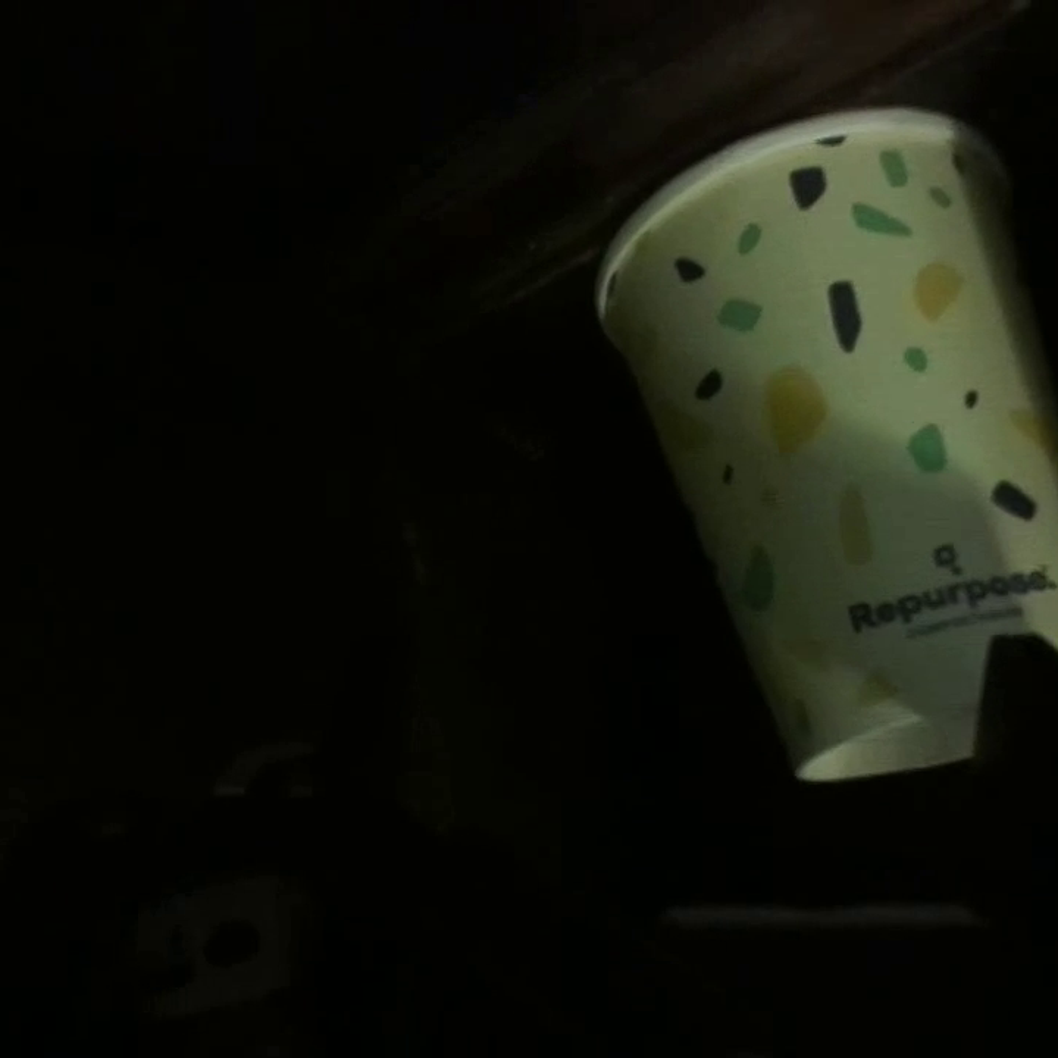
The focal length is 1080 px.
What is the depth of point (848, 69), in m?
0.207
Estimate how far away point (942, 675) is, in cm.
17.9
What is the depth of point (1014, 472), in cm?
18.8
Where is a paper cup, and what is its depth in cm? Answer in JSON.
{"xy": [814, 310], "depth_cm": 20.1}
